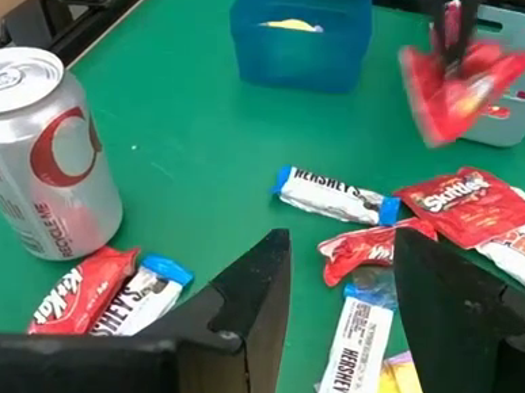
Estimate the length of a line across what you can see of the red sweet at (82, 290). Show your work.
Real size: about 3.2 cm
Edges: (64, 275), (105, 309)
Size in the image = sqrt((105 - 64)^2 + (309 - 275)^2) = 53 px
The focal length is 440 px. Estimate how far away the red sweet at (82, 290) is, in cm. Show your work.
Depth = focal length * real size / size in the image = 440 * 3.2 / 53 = 26.6 cm
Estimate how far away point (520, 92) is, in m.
0.412
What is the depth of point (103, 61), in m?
0.435
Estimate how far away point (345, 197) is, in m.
0.319
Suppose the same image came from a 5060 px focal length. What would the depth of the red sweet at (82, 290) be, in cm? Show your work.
Depth = focal length * real size / size in the image = 5060 * 3.2 / 53 = 305.5 cm
